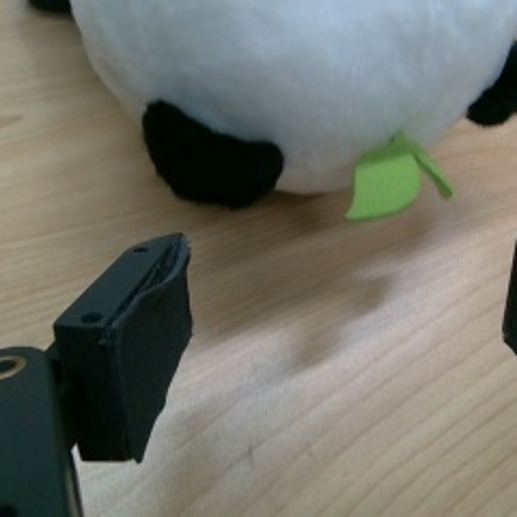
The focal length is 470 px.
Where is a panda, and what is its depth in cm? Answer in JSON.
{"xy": [298, 74], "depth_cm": 11.4}
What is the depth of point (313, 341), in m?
0.153
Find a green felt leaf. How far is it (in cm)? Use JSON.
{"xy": [388, 182], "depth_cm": 13.4}
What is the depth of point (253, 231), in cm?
17.3
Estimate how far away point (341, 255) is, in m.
0.173
